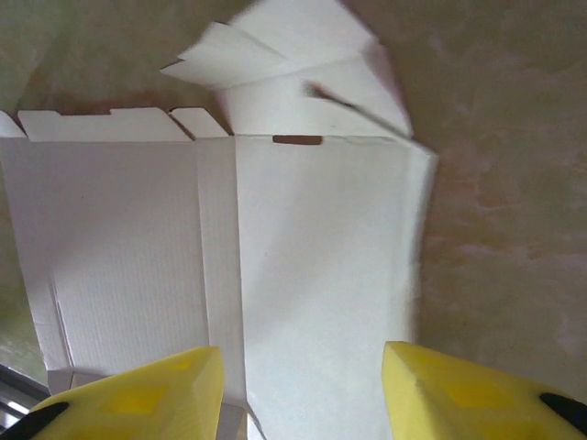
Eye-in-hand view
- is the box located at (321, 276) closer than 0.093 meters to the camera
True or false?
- False
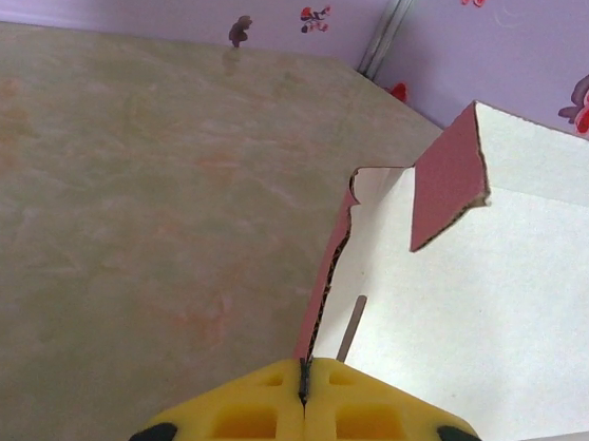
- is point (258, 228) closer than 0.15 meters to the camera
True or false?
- False
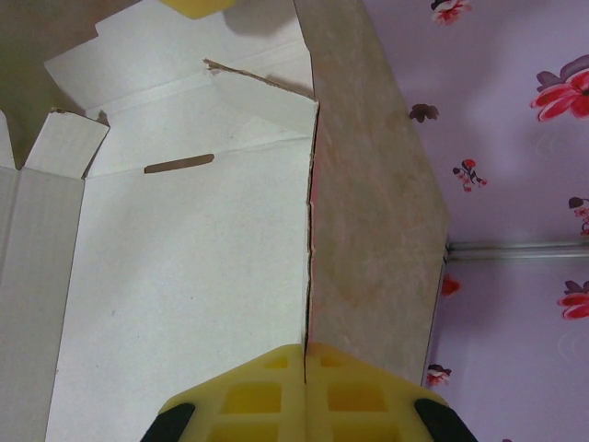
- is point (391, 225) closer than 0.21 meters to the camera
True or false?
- False
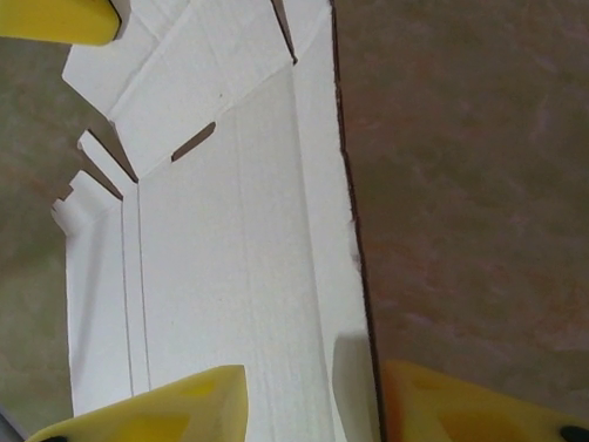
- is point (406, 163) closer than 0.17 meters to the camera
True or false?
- False
